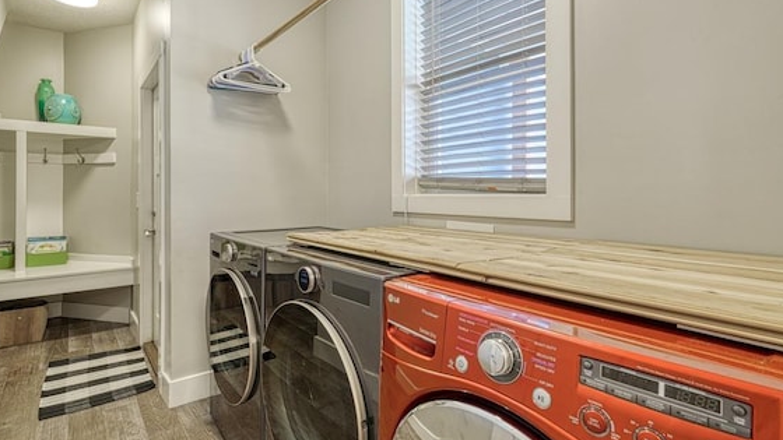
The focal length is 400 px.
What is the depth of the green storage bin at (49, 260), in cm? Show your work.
Endpoints: (25, 260), (68, 258)
Physical size ≈ 34.4 cm
Size in the image = √((68 - 25)² + (260 - 258)²) = 43 px
Depth = focal length · physical size / size in the image = 400 · 34.4 / 43 = 320.0 cm
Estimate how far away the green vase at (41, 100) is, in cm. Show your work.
Endpoints: (50, 79), (37, 119)
Physical size ≈ 36.5 cm
Size in the image = √((50 - 37)² + (119 - 79)²) = 42 px
Depth = focal length · physical size / size in the image = 400 · 36.5 / 42 = 347.6 cm
